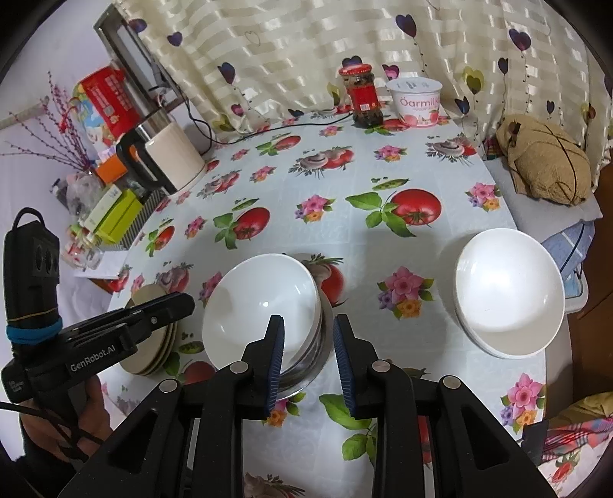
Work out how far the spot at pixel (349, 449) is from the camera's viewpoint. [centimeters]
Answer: The camera is 15.4 centimeters from the spot at pixel (349, 449).
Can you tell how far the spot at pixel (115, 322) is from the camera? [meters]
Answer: About 0.114 meters from the camera.
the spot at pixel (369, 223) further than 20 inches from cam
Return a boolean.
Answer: False
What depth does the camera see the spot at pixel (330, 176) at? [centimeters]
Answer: I'd estimate 36.4 centimeters.
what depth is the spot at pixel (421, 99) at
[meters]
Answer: 0.316 meters.
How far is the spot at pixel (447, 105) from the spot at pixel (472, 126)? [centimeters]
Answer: Just about 10.2 centimeters.
